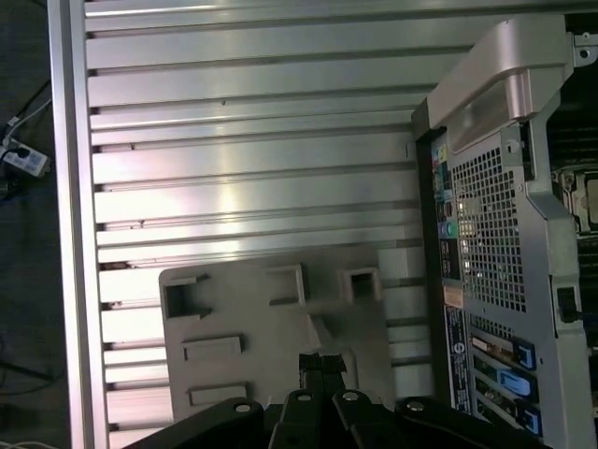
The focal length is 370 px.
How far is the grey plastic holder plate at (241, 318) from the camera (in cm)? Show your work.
Real span ≈ 21.5 cm
Opposite edges: (166, 346), (385, 322)
Span in pixels = √((385 - 166)² + (346 - 322)²) = 220 px
Depth = focal length × real span / span in pixels = 370 × 21.5 / 220 = 36.2 cm
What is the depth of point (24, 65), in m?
1.22
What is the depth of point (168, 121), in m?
0.38
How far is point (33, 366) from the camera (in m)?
1.17
